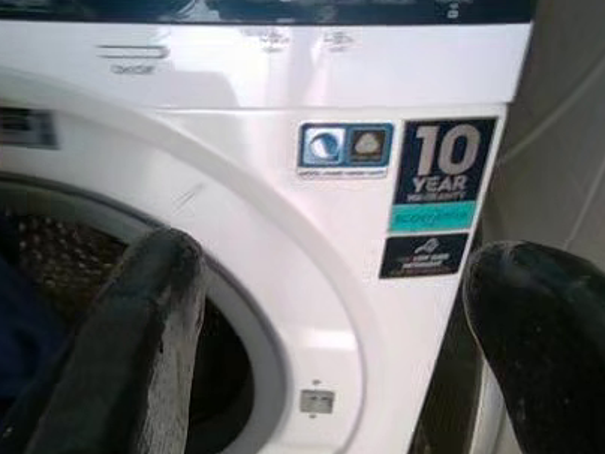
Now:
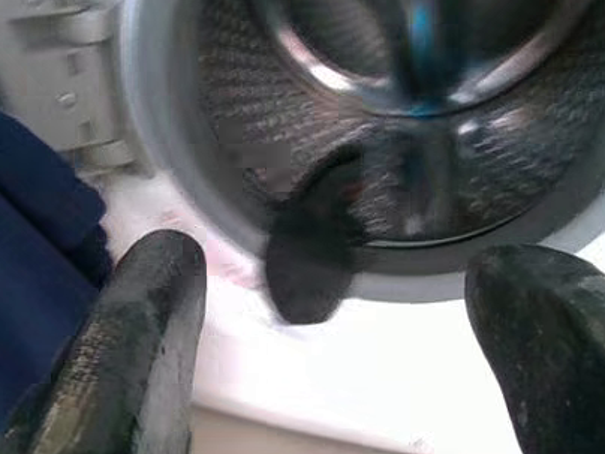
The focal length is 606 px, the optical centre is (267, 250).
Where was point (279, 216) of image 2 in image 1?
hidden
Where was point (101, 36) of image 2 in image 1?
out of view
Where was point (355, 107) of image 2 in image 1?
hidden
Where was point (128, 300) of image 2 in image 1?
on the gripper
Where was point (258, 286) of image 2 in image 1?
out of view
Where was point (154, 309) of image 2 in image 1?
on the gripper
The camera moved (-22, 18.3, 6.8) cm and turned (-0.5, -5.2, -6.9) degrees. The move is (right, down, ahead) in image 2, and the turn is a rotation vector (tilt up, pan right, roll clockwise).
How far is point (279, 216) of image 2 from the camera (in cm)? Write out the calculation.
In image 1: hidden, so can't triangulate
Estimated depth ≈ 52.4 cm
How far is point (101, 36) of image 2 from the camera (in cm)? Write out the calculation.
In image 1: out of view, so can't triangulate
Estimated depth ≈ 38.5 cm
